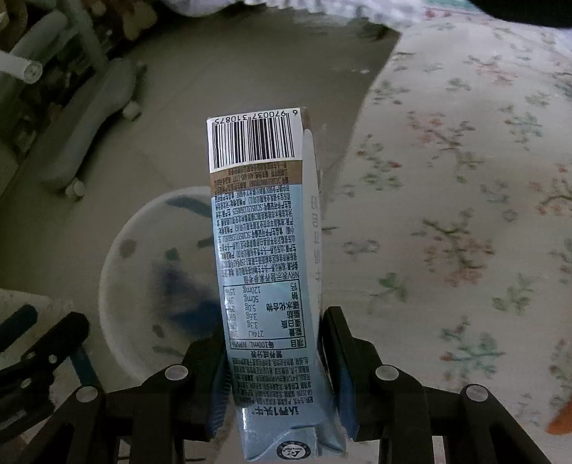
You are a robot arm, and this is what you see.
Is pixel 428,331 farther from the camera than the pale-blue milk carton near 266,245? Write 1 for yes and 0 for no. -> 1
Which of pixel 264,187 or pixel 425,315 is the shorter distance from the camera? -> pixel 264,187
how far between the pale-blue milk carton near 266,245 and pixel 428,331 -> 13.1 centimetres
Which is the far one, pixel 158,387 or pixel 394,297? -> pixel 394,297
Compute the norm of the vector from pixel 158,387 to pixel 320,353. -> 5.7 centimetres
What is the distance between the camera and pixel 195,357? -> 8.2 centimetres
How far back from the lens is pixel 320,353? -> 9.0 centimetres
Distance between pixel 394,297 and pixel 425,315 please -> 2.6 centimetres
